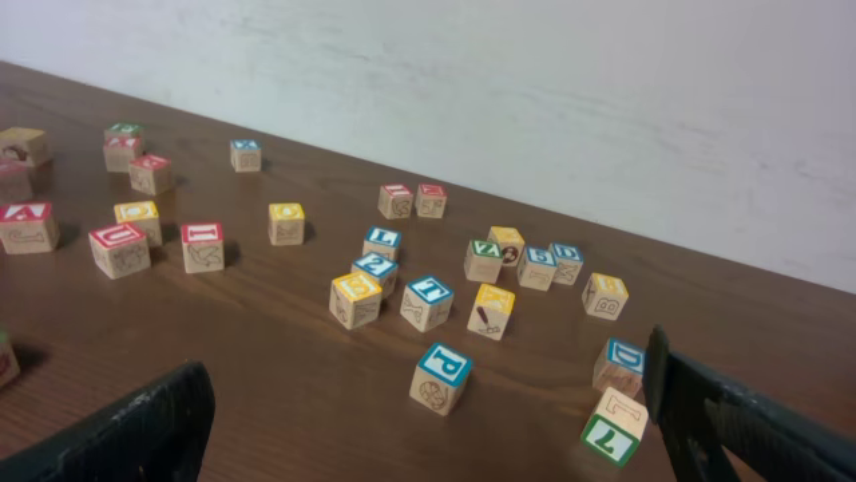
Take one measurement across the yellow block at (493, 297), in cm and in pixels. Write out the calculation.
Actual span ≈ 3.0 cm
Edges: (479, 293), (513, 304)
Span in the image = √((513 − 479)² + (304 − 293)²) = 36 px
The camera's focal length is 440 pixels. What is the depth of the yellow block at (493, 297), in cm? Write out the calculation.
Depth = focal length × actual span ÷ span in the image = 440 × 3.0 ÷ 36 = 36.7 cm
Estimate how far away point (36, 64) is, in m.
0.691
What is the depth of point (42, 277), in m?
0.326
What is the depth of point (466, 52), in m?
0.545
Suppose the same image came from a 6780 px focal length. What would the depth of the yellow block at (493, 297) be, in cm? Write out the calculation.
Depth = focal length × actual span ÷ span in the image = 6780 × 3.0 ÷ 36 = 565.0 cm
